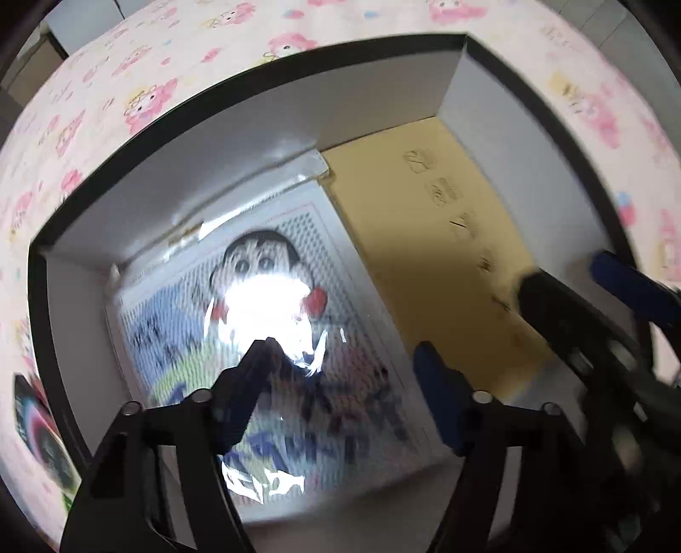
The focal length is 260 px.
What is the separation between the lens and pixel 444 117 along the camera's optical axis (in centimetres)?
14.5

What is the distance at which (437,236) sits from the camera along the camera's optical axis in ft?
0.420

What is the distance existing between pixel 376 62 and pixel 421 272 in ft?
0.354

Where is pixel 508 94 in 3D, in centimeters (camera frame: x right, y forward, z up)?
(8.8, 8.8, 9.4)

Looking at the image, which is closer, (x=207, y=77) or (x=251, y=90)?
(x=251, y=90)

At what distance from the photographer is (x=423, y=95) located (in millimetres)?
128

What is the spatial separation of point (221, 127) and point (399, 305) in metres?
0.116

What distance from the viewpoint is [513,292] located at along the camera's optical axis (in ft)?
0.408

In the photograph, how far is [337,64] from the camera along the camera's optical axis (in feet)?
0.286

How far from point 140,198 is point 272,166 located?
7.4 centimetres

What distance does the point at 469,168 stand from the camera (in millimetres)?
136

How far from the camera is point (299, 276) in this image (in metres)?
0.105

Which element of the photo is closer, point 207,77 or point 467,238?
point 467,238

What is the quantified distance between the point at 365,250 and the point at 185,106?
103mm

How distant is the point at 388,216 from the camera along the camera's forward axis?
0.423ft

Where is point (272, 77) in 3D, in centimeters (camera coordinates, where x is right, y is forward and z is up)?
(-2.7, 8.0, 8.1)

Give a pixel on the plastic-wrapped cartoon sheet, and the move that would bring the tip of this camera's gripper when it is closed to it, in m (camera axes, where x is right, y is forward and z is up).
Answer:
(273, 323), offset (-0.030, -0.013, 0.013)

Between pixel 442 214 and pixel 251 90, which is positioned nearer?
pixel 251 90
